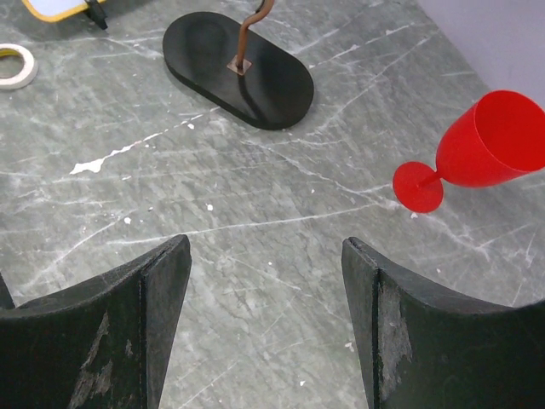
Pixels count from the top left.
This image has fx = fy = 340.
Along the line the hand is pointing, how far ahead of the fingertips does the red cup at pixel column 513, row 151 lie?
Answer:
7 inches
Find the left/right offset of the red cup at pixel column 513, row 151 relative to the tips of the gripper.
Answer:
right by 10 inches
